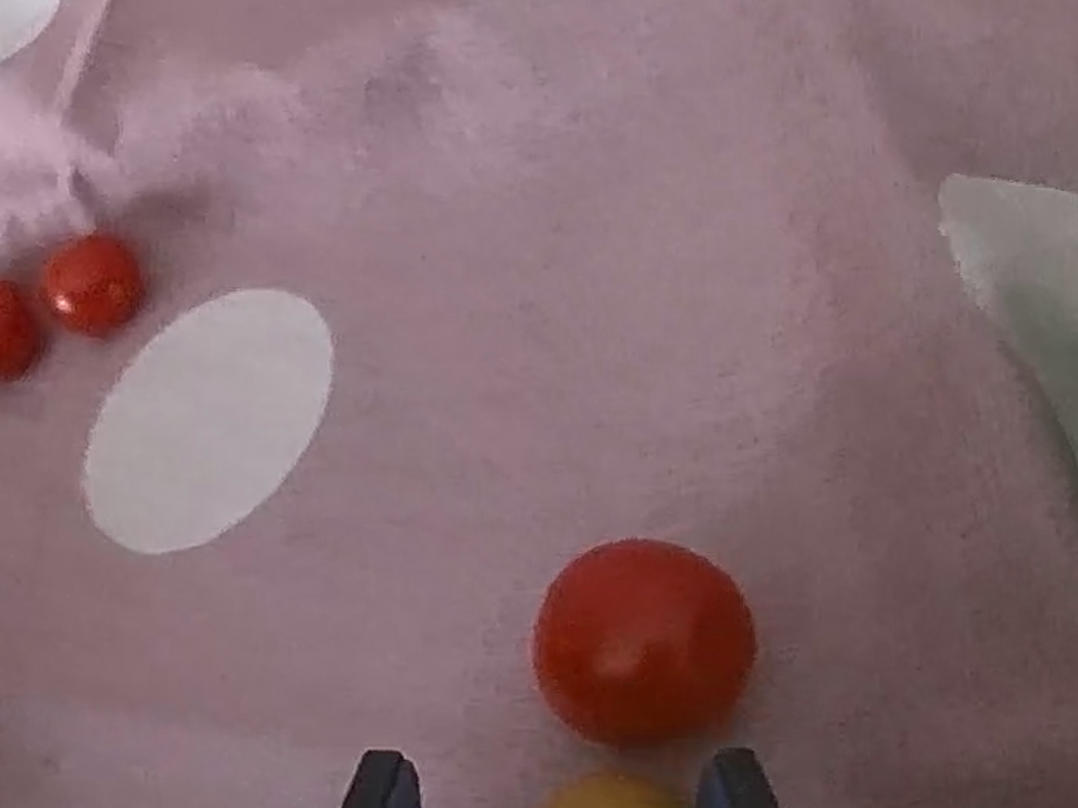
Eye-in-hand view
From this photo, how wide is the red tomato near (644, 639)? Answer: 31 mm
